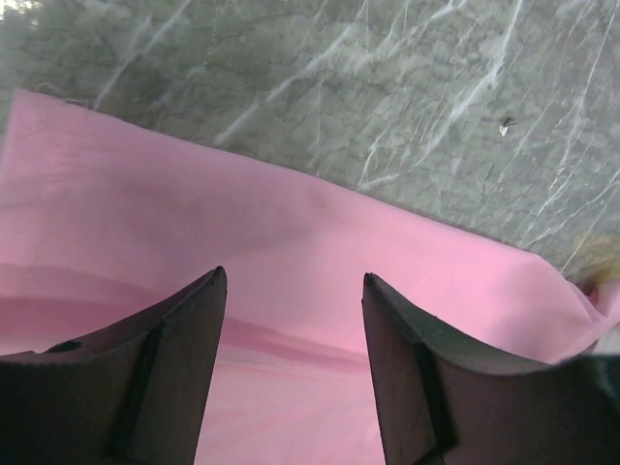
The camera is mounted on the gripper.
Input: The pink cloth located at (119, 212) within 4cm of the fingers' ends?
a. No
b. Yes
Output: a. No
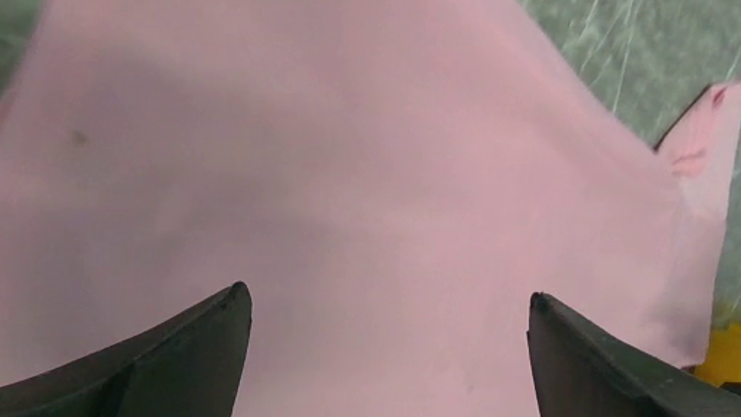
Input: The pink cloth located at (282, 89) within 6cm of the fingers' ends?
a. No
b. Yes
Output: a. No
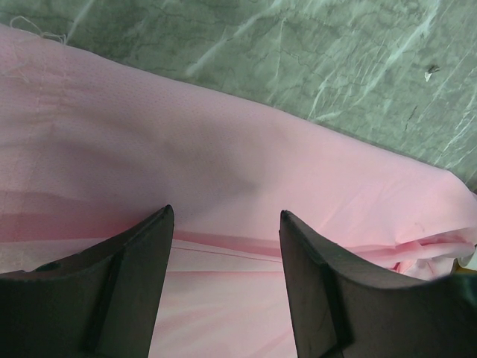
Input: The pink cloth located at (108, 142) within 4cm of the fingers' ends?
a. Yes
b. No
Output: b. No
